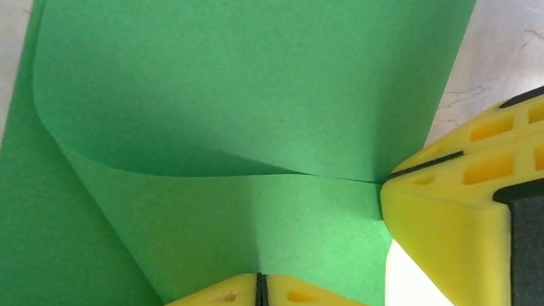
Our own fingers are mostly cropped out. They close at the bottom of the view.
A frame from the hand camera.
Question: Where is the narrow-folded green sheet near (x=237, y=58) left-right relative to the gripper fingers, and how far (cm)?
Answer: 0.5 cm left

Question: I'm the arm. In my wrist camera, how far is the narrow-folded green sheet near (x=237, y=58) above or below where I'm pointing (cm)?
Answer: 5.2 cm up

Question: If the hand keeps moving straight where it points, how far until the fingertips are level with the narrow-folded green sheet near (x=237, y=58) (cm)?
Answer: 1.0 cm

